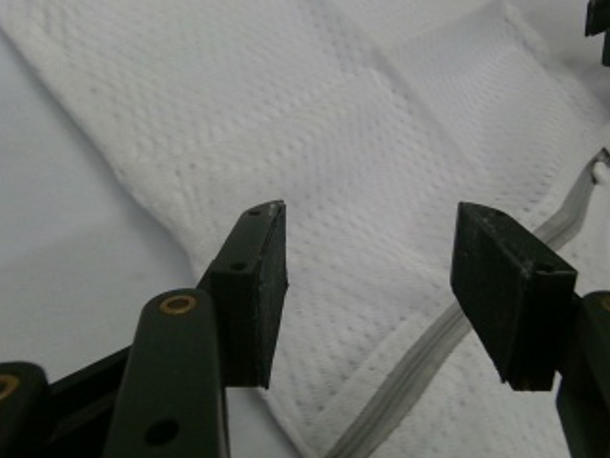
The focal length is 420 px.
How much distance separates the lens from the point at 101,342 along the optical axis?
0.13 metres

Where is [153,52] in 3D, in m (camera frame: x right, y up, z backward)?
(-0.063, 0.074, -0.176)

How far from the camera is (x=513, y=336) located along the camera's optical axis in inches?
2.92

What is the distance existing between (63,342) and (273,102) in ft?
0.40

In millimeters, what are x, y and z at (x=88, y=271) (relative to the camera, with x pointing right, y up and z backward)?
(-68, -14, -134)

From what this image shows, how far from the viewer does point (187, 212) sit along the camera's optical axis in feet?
0.49

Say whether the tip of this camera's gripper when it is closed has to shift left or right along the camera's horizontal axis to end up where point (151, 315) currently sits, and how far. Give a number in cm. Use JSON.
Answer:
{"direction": "left", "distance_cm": 4.2}

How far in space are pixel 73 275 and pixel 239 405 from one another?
0.07 meters

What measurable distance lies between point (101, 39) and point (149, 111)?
0.131 feet

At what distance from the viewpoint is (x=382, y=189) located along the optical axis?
0.18 metres

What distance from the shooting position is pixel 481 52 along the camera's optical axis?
0.25 m

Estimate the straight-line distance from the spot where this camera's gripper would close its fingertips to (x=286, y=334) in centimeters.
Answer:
5.3

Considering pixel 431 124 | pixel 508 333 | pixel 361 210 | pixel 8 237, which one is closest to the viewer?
pixel 508 333

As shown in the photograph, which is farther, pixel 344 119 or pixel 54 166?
pixel 344 119

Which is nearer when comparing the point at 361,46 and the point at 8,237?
the point at 8,237

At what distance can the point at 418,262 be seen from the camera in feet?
0.57

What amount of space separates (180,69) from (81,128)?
0.05m

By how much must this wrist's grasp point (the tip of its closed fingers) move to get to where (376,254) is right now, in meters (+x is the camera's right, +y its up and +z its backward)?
(0.013, -0.009, -0.058)

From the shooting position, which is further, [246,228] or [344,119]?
[344,119]

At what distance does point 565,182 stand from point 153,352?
9.55 inches

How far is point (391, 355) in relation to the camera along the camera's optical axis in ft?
0.50

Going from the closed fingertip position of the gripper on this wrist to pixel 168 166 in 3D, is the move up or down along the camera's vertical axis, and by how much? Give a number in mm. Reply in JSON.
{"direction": "up", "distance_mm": 25}

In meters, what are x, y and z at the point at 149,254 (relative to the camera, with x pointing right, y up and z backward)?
(-0.052, -0.009, -0.142)

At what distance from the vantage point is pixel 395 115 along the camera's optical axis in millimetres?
206

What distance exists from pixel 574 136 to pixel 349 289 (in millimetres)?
194

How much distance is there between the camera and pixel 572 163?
0.24 metres

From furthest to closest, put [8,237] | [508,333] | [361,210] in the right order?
[361,210], [8,237], [508,333]
